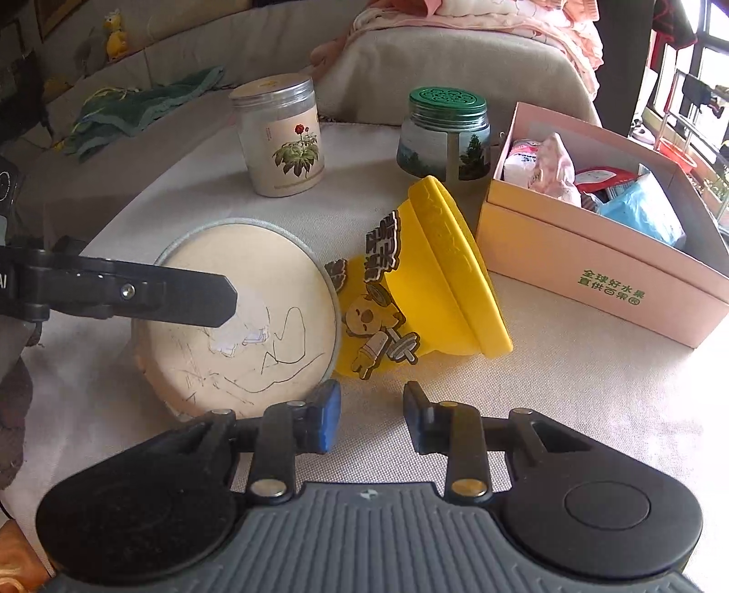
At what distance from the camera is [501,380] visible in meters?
0.172

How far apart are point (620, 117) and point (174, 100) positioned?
4.331 ft

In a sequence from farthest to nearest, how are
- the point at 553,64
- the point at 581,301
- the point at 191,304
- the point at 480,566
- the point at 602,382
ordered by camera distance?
the point at 553,64
the point at 581,301
the point at 602,382
the point at 191,304
the point at 480,566

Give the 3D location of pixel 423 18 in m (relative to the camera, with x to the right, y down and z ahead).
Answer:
(0.061, -0.323, 0.273)

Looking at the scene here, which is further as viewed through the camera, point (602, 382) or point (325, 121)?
point (325, 121)

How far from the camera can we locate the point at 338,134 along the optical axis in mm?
369

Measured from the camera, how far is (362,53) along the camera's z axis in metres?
0.304

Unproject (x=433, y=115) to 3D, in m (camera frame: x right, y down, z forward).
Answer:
(0.050, -0.147, 0.227)

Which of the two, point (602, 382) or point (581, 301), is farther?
point (581, 301)

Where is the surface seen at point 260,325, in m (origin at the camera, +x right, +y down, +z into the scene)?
(-0.046, 0.007, 0.142)

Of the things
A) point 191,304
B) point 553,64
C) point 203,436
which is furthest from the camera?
point 553,64

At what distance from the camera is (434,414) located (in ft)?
0.319

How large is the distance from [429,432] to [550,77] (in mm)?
364

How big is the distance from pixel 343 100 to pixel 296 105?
0.168 metres

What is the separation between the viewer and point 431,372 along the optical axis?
177 mm

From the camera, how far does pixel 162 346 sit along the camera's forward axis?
122mm

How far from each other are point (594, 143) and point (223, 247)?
1.147ft

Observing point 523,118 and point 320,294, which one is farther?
point 523,118

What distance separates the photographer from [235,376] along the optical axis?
0.134m

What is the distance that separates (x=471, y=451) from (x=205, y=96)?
1.154 metres

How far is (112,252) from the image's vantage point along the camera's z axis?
268mm

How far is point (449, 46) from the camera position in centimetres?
27.4

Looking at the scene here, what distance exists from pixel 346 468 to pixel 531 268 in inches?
6.41
